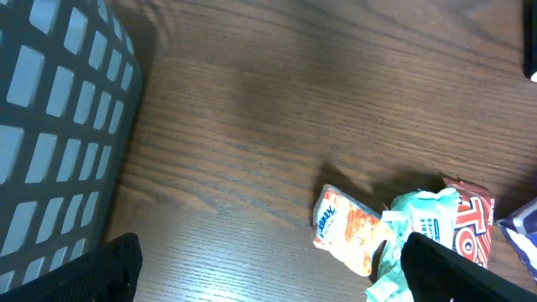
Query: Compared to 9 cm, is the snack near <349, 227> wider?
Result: no
